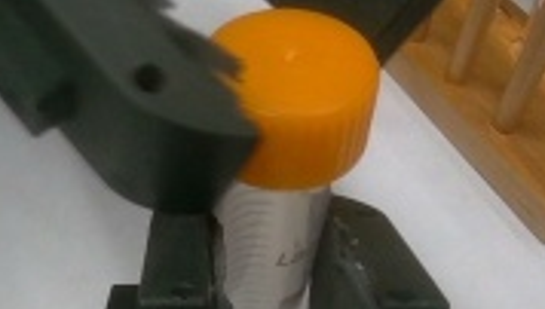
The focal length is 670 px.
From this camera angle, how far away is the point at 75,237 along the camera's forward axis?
0.774 ft

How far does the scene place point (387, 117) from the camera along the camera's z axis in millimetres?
287

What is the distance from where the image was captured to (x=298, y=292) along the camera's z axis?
9.7cm

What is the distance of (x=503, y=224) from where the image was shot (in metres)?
0.253

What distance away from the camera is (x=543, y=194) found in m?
0.245

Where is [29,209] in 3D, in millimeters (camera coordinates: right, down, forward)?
(-92, 21, 242)

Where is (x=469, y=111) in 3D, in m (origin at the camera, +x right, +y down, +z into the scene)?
(0.076, -0.016, 0.271)

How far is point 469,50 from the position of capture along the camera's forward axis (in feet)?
0.879

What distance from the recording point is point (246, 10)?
13.10 inches

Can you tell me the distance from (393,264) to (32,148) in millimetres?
213

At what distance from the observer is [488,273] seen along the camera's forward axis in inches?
9.37

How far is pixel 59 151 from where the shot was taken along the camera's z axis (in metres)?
0.263

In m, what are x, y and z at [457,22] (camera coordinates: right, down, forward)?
(0.079, -0.057, 0.307)
